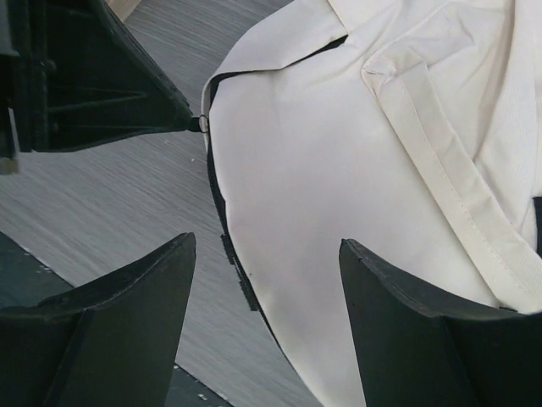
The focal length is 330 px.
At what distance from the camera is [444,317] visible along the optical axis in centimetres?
6.1

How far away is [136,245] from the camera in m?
0.327

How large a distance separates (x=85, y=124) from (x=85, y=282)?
233 millimetres

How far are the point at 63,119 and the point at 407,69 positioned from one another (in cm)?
23.8

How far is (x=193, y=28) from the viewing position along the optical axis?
335 millimetres

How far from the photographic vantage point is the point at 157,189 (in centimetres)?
32.8

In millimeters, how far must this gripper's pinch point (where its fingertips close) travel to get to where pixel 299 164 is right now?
124

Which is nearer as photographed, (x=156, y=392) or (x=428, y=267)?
(x=156, y=392)

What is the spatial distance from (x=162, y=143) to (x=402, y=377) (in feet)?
1.005

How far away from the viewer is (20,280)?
13.52 inches

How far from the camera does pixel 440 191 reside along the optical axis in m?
0.239

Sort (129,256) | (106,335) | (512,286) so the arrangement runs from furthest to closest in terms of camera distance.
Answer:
(129,256), (512,286), (106,335)

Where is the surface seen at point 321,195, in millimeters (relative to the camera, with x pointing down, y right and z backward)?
(-6, 38, -256)

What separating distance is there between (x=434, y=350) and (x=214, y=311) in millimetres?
270

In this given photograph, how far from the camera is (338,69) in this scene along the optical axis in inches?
11.05

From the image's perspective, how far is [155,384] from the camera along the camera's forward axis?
0.102 meters

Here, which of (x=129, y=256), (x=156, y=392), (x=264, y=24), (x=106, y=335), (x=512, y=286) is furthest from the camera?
(x=129, y=256)

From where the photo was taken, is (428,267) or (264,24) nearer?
(428,267)

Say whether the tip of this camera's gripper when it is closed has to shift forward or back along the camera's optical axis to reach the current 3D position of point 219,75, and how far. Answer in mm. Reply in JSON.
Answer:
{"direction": "forward", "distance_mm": 88}

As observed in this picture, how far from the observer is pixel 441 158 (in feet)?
0.775

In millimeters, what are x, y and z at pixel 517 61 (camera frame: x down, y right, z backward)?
(-99, 171, -229)

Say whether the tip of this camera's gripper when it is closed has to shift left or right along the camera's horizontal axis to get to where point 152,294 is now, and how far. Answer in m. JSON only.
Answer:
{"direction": "left", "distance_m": 0.033}

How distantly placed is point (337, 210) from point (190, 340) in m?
0.186

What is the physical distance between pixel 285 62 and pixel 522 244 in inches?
8.68

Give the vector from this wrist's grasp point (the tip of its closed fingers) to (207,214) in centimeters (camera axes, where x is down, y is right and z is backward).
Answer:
(-0.8, -5.9, -16.9)

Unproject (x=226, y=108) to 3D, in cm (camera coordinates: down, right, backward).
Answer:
(-6.6, -3.2, -22.9)

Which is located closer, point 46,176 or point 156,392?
point 156,392
